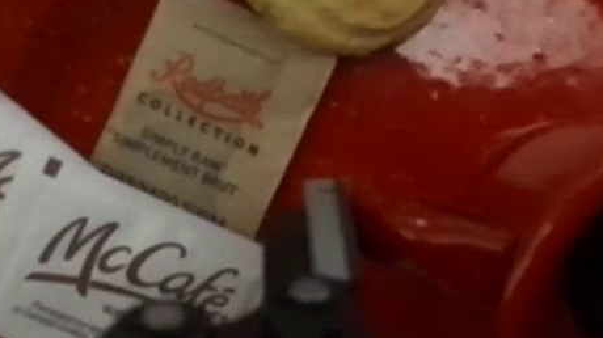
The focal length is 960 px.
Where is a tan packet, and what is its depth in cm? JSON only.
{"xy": [224, 85], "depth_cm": 22.4}
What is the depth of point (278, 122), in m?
0.225
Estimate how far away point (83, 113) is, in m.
0.225
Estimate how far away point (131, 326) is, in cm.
11.6
